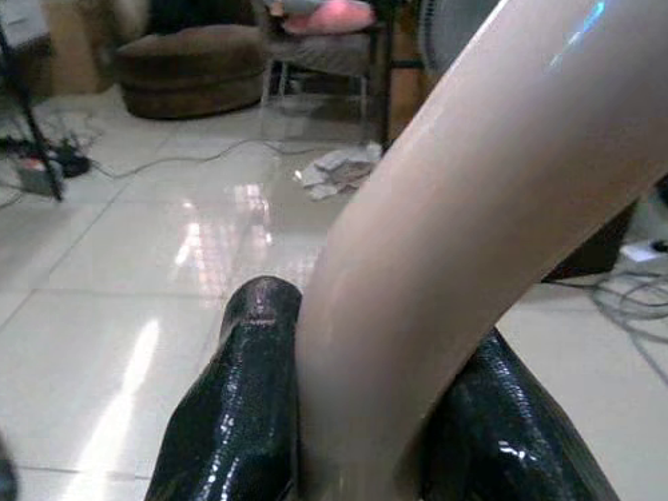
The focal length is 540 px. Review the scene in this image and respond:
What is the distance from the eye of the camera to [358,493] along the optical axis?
72 mm

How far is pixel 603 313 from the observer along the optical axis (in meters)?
1.229

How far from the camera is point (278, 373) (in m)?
0.066

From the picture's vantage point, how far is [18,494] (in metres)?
0.861

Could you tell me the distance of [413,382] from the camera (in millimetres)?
62

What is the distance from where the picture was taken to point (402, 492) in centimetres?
7.4

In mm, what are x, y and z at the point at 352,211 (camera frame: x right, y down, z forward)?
(2, -5, 67)

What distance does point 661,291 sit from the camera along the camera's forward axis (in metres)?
1.284

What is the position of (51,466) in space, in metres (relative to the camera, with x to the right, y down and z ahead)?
(-0.490, 0.376, 0.903)

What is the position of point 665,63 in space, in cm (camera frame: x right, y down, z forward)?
(4.8, -2.7, 8.2)

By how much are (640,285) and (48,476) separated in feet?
4.301

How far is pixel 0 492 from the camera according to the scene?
813 mm

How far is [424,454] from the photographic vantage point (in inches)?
2.77
